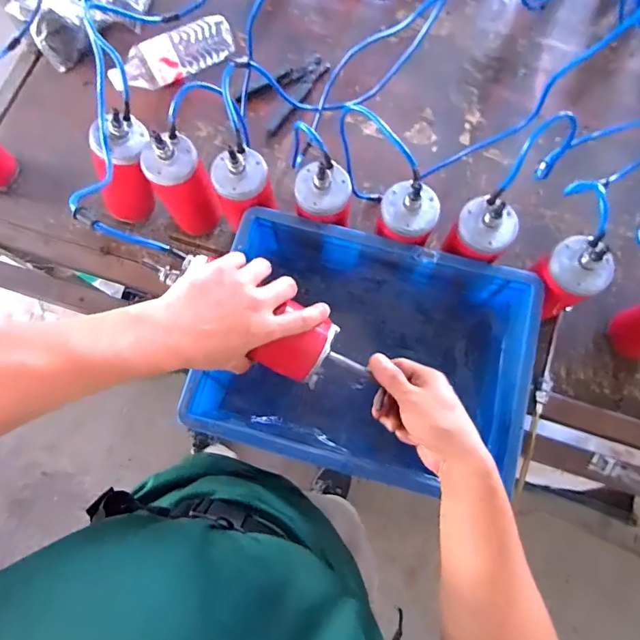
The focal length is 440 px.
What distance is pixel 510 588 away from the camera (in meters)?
0.369

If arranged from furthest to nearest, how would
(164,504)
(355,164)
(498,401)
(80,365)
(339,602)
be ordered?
(355,164) > (498,401) > (164,504) > (339,602) > (80,365)

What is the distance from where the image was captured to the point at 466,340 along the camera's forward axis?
0.633 meters

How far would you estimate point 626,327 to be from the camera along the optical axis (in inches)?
25.08

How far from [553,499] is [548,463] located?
2.954 feet

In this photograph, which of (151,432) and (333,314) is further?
(151,432)

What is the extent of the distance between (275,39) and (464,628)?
0.987 m

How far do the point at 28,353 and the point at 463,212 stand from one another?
49.2cm

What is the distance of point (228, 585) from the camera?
1.051 feet

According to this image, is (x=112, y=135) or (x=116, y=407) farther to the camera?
(x=116, y=407)

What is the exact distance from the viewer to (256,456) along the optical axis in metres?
1.291

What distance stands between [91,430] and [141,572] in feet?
4.176

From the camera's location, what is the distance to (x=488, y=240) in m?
0.553

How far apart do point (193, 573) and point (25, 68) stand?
3.123ft

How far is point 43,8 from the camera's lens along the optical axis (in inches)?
30.23

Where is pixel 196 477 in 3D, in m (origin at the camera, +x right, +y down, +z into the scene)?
(-0.142, 0.180, 0.505)

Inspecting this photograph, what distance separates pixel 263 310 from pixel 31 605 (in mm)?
266

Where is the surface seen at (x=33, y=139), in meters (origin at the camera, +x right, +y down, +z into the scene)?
(-0.517, -0.326, 0.797)

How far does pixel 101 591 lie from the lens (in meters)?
0.250

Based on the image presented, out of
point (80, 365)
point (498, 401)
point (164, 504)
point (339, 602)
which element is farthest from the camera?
point (498, 401)

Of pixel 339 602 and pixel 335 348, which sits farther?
pixel 335 348

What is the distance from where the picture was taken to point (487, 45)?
0.820 metres

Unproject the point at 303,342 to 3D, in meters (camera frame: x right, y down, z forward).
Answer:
(-0.018, 0.024, 0.468)
